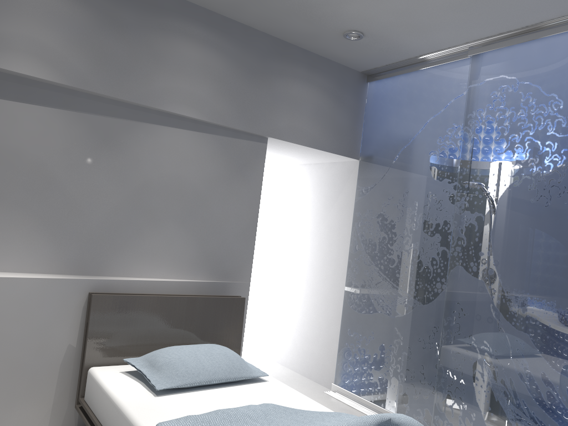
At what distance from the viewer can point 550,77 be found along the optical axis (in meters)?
2.95

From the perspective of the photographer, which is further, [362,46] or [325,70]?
[325,70]

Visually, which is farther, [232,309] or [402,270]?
[402,270]

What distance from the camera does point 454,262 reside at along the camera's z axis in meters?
3.33

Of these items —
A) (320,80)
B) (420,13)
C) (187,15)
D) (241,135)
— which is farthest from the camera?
(320,80)

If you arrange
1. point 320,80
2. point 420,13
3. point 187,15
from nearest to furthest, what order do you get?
1. point 420,13
2. point 187,15
3. point 320,80

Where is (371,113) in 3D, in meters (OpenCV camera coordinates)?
(0.75, -0.84, 4.19)

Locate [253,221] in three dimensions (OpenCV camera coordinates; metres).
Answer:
(-0.23, 0.06, 3.68)

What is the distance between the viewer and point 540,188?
2917 millimetres

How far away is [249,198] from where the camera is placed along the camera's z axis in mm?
3653

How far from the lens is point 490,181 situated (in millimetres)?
3190

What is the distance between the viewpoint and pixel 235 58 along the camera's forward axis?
3490 millimetres

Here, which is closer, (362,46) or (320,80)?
(362,46)

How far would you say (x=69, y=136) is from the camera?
2920 millimetres

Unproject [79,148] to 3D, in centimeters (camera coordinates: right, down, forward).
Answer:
(-123, -39, 296)

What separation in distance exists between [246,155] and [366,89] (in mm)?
1375

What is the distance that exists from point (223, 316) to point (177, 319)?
330mm

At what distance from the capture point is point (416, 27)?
3.24m

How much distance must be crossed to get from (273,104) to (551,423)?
8.87ft

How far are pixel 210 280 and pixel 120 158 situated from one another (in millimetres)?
1047

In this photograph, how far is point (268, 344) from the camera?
5059mm

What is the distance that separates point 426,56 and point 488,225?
54.8 inches

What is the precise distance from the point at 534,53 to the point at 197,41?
2.16m
